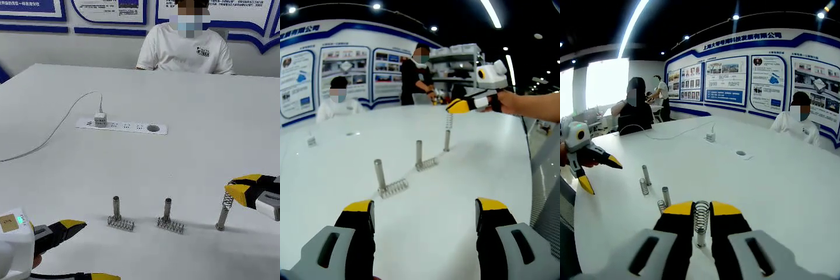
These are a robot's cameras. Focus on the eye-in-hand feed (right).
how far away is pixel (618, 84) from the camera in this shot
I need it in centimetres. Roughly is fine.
337 centimetres.
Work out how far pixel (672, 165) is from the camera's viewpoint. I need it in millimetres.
385 millimetres.
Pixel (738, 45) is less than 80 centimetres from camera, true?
Nope.
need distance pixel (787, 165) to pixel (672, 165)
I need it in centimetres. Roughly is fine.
43 centimetres.
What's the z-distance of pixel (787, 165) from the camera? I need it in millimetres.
379 millimetres.
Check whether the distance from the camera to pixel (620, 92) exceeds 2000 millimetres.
Yep.
